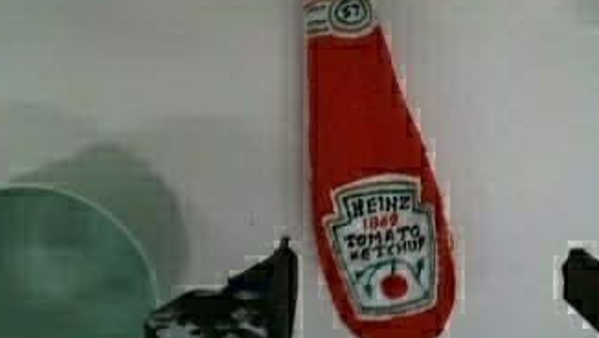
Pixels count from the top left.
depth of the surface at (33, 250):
0.318m
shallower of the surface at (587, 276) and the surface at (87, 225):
The surface at (587, 276)
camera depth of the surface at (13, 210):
0.305m
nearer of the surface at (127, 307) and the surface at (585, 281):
The surface at (585, 281)
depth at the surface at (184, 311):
0.117m
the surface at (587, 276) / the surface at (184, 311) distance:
0.103m
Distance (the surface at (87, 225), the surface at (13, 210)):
0.037m
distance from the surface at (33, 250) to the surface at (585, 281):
0.279m
